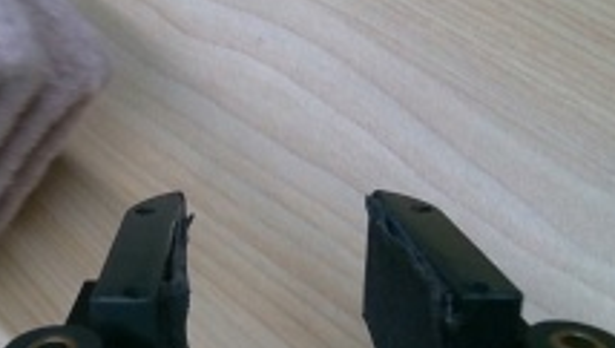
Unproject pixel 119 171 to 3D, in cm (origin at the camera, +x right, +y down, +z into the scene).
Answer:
(-5.6, -0.1, 17.9)

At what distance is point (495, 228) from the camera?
172mm

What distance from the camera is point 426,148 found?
0.180 metres

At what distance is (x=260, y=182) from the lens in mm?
177

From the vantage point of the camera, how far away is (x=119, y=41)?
196mm

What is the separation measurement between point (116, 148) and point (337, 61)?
71mm

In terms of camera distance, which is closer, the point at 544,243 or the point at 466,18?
the point at 544,243

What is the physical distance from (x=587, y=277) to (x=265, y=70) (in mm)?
104

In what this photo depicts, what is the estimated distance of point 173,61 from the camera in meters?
0.193

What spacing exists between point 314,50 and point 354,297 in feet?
0.248

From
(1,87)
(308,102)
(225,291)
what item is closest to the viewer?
(1,87)

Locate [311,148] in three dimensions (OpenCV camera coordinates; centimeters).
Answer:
(0.1, -0.7, 18.1)

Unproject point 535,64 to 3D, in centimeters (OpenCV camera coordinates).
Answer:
(6.4, -3.1, 18.9)

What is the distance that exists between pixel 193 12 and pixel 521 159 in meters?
0.107

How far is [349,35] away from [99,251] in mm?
98

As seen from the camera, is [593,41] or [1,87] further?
[593,41]

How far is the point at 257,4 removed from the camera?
199 mm

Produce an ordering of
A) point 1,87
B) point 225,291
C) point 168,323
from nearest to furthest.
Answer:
point 168,323
point 1,87
point 225,291

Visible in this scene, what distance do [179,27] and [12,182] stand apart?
0.076 metres

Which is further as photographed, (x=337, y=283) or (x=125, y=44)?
(x=125, y=44)

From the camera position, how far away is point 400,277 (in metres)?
0.089

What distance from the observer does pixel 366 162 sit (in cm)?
17.9

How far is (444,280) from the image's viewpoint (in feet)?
0.254
